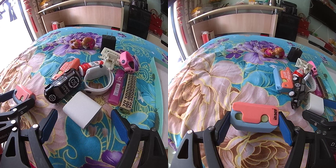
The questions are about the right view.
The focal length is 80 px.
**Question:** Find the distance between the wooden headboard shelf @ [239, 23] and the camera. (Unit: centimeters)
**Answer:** Looks like 111.8 centimeters.

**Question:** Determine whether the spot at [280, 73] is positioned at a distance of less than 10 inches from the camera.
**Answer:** yes

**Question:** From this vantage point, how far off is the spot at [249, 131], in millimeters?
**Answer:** Looks like 101 millimeters.

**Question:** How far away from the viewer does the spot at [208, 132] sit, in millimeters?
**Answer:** Around 59 millimeters.

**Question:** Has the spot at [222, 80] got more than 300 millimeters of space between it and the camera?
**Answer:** no

